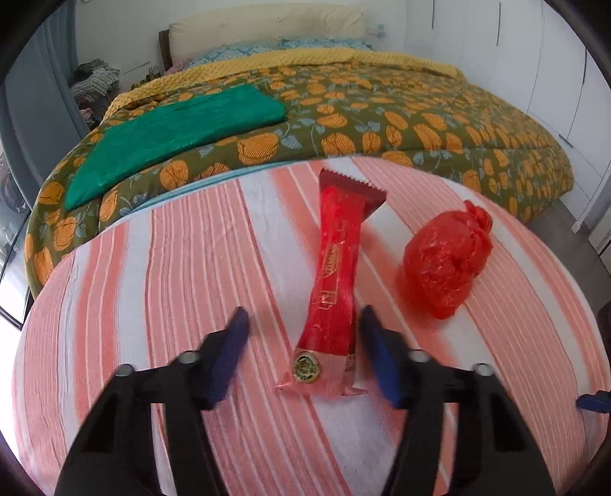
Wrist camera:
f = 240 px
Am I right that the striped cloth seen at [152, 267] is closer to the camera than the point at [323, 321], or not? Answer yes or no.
no

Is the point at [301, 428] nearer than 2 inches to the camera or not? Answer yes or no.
no

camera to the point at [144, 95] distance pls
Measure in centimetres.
~50.1 centimetres

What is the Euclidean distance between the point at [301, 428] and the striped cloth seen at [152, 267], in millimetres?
~144 millimetres

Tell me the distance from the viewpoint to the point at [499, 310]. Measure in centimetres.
~11.9 centimetres

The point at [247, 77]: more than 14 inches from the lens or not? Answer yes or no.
yes

